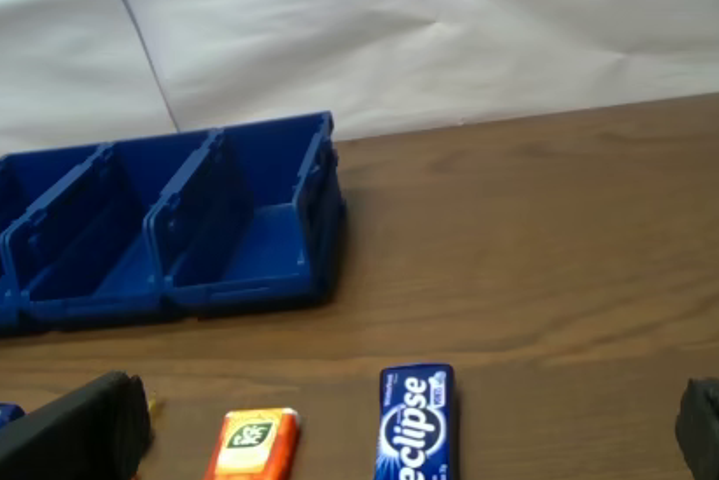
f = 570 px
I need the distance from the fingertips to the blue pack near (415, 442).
6.8 in
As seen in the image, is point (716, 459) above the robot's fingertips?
no
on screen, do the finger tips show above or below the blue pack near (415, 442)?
above
